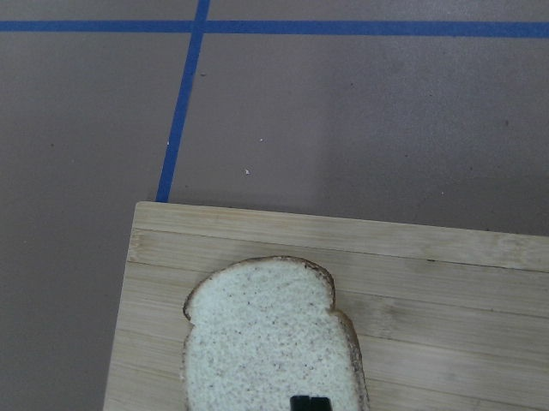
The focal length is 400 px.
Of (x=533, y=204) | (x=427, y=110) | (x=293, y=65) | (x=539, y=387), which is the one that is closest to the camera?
(x=539, y=387)

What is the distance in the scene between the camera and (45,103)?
1.101 ft

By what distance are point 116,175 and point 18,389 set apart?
0.178 m

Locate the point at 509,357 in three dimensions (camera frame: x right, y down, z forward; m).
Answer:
(0.122, 0.080, 0.205)

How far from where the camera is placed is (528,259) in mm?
209

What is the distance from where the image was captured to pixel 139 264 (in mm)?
269

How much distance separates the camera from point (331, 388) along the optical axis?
0.206 m

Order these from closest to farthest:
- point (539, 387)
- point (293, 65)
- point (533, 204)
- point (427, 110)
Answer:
1. point (539, 387)
2. point (533, 204)
3. point (427, 110)
4. point (293, 65)

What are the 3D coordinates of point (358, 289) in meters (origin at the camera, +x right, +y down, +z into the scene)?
(0.049, 0.050, 0.230)

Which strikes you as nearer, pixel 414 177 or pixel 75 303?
pixel 414 177

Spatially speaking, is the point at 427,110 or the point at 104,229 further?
the point at 104,229

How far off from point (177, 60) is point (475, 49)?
211 mm

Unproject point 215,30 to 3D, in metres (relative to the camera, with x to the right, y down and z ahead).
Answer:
(-0.045, -0.133, 0.303)

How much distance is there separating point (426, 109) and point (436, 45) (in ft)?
0.143

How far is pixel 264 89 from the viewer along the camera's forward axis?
11.19 inches

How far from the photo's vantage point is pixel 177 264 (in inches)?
10.32

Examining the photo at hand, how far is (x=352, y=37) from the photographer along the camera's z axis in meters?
0.273

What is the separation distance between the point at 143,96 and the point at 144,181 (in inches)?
2.70

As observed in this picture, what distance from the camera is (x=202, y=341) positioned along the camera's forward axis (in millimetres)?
227

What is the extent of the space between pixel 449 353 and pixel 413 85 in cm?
16.4

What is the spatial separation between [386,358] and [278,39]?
22.5 centimetres

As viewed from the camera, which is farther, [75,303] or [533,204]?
[75,303]

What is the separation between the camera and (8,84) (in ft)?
1.150
